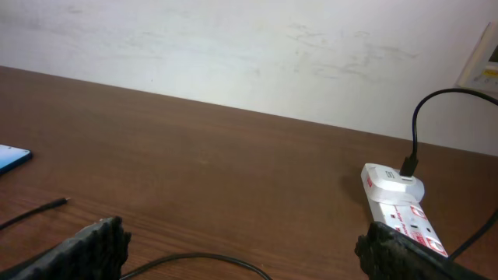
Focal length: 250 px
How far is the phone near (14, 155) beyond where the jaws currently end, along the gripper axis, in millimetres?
252 millimetres along the approach axis.

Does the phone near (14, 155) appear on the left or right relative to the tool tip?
I'm going with left.

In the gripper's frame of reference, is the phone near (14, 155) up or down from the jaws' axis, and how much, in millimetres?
Move 105 millimetres down.

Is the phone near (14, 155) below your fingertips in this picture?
No.

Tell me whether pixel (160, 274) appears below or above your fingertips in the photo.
In the photo, pixel (160, 274) is below the fingertips.

